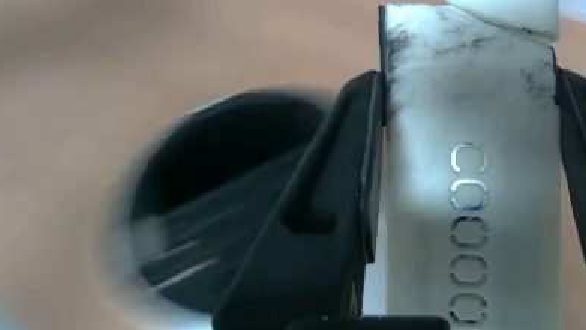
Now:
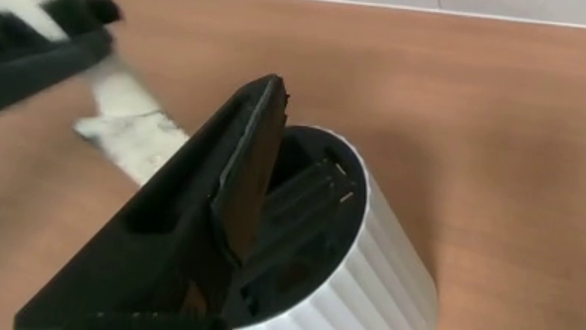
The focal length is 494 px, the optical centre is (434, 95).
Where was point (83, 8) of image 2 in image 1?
moved
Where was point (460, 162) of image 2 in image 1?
hidden
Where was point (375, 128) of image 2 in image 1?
hidden
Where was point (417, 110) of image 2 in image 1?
hidden
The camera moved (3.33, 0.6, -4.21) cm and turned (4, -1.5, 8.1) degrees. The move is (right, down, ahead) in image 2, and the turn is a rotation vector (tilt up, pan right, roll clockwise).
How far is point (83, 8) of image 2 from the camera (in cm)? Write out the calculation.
Match in image 1: it moved, so can't triangulate
Depth by eye: about 21.5 cm
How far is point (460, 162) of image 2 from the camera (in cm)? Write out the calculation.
Match in image 1: hidden, so can't triangulate
Depth by eye: about 57.1 cm
